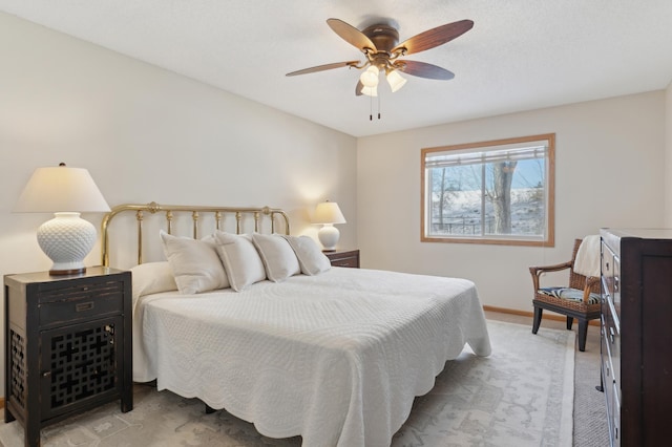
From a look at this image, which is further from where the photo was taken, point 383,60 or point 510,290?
point 510,290

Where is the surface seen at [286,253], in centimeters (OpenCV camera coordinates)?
(-43, 26, 307)

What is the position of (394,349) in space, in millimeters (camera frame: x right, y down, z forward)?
(279, 606, 1695)

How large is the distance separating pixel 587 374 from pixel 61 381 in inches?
134

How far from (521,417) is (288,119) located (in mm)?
3566

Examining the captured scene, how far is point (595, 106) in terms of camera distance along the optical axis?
370 centimetres

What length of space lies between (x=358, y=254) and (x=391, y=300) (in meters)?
2.31

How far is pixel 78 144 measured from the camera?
2.45 m

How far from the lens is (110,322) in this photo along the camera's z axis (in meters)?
2.06

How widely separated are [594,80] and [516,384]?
2.70m

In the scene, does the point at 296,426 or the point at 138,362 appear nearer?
the point at 296,426

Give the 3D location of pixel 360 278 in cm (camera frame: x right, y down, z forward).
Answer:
(21, 46, 298)

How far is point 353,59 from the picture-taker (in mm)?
2736

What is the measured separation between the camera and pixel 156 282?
2422mm

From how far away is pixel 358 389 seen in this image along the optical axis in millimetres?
1407

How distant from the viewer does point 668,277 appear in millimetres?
1055

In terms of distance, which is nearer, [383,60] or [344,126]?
[383,60]

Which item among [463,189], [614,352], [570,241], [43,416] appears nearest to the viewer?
[614,352]

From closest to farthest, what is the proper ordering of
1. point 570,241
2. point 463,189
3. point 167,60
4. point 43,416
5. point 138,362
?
point 43,416
point 138,362
point 167,60
point 570,241
point 463,189

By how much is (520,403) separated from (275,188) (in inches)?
118

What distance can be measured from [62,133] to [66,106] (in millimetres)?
192

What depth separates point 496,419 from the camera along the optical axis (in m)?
2.02

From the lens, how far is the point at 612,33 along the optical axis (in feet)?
7.64
